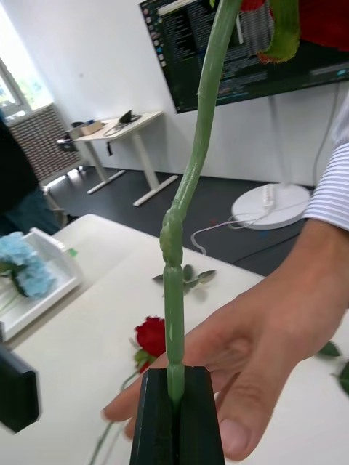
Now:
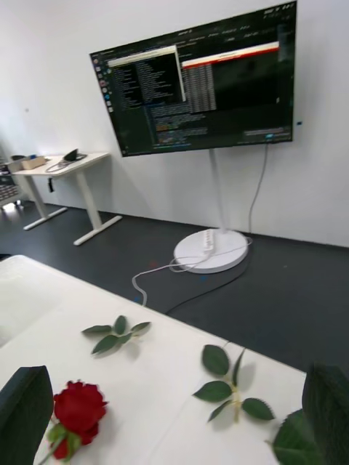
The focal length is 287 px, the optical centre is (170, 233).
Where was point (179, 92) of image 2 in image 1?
[236, 34]
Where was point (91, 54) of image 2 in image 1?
[140, 4]
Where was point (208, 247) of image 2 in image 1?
[268, 202]
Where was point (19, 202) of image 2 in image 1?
[81, 168]
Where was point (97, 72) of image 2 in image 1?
[148, 23]
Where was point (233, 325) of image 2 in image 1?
hidden
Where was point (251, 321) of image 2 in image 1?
hidden
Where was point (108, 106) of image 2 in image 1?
[161, 60]
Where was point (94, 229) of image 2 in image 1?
[151, 190]
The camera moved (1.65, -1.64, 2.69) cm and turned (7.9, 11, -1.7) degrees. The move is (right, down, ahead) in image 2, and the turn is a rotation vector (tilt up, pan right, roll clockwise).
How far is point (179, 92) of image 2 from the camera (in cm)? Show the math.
Match in image 1: (236, 34)
Lens distortion: too large to triangulate
Estimated depth ≈ 163.5 cm
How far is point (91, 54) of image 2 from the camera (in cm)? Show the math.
Match in image 1: (140, 4)
Lens distortion: too large to triangulate
Estimated depth ≈ 165.2 cm
